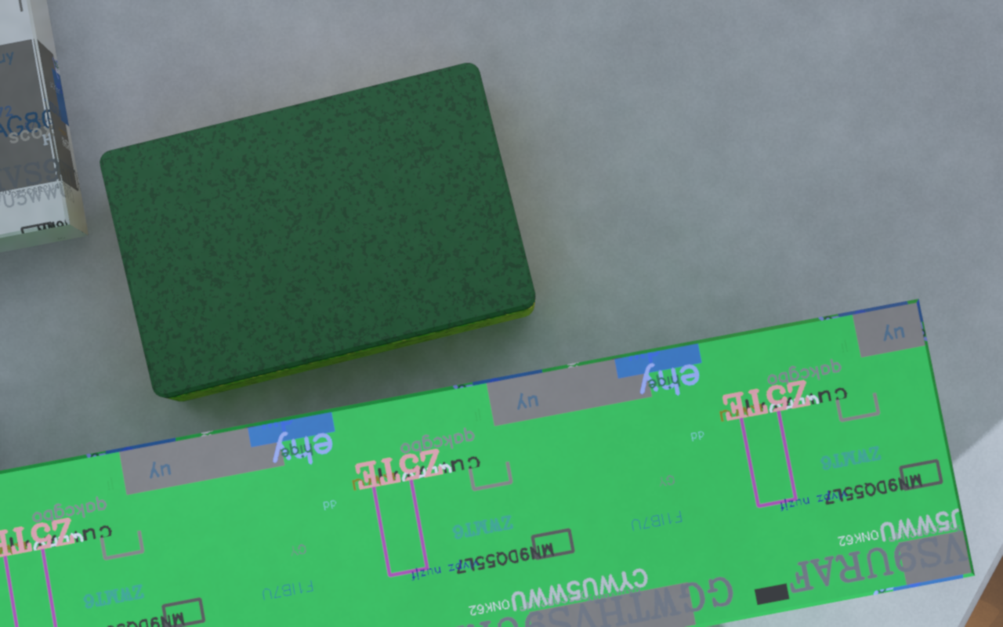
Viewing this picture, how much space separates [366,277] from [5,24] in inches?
4.66

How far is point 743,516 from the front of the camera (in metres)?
0.43

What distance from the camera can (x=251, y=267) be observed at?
569mm

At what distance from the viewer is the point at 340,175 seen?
571mm

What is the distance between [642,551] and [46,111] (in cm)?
23.1

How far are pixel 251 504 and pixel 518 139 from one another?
199 millimetres

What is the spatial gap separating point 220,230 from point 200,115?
1.92 inches

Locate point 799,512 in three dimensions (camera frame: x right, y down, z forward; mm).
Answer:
(59, 40, 432)

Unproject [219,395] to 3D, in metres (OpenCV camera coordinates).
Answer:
(-0.078, 0.023, 0.598)

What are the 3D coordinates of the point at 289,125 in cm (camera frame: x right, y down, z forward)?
(-5.6, -5.0, 57.2)

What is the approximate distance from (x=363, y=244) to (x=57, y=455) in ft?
0.35

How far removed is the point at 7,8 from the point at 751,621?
26.0 centimetres

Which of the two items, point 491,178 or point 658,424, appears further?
point 491,178

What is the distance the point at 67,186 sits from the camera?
583mm

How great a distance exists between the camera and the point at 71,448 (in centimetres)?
59.7

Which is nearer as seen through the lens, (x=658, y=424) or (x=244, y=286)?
(x=658, y=424)

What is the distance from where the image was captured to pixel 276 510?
432 mm

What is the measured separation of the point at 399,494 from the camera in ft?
1.42

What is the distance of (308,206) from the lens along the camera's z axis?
570 mm

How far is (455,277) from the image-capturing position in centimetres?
56.8

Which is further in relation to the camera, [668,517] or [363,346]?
[363,346]
